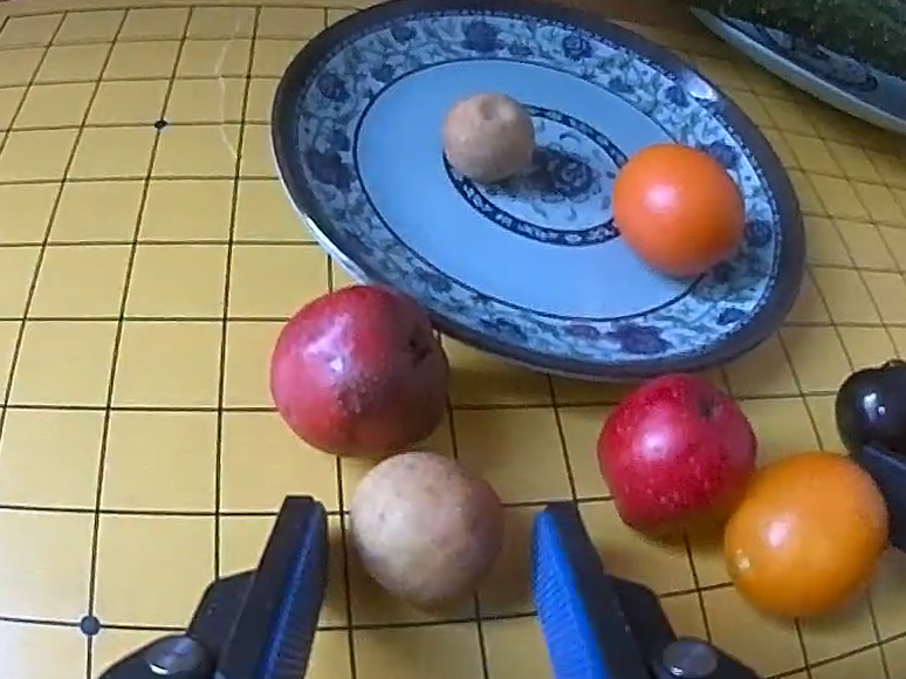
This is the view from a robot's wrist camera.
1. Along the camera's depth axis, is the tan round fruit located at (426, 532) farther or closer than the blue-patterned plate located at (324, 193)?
Closer.
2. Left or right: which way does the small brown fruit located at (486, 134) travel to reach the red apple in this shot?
Right.
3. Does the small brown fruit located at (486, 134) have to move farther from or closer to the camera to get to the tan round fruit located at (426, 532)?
Closer.
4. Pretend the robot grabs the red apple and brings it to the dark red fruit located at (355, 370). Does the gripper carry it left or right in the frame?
Left.
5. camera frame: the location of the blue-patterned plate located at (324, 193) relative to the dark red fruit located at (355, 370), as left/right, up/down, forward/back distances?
Left 12 mm, up 39 mm, forward 48 mm.
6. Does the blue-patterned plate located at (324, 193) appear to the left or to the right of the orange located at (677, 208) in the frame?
Left.
